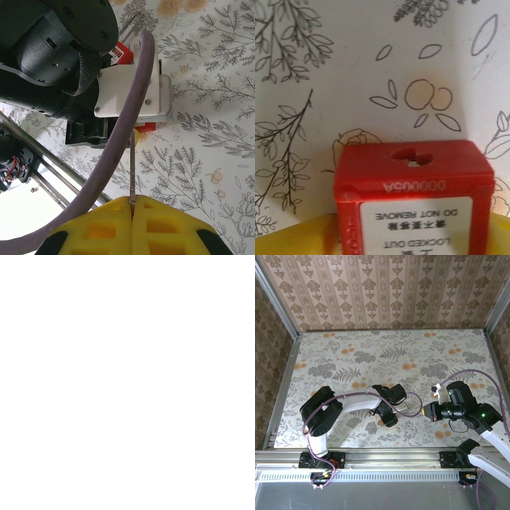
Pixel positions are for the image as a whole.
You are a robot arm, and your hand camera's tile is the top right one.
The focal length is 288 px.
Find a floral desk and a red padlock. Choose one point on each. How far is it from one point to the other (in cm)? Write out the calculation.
Floral desk: at (385, 34), depth ≈ 7.4 cm
Red padlock: at (413, 211), depth ≈ 7.2 cm
Offset across the image ≈ 4.6 cm
Depth offset = 7.4 - 7.2 = 0.2 cm
Straight-line distance = sqrt(offset across the image^2 + depth offset^2) = sqrt(4.6^2 + 0.2^2) = 4.6 cm
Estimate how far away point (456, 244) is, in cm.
7.7
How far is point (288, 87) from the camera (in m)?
0.077
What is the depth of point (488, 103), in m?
0.082
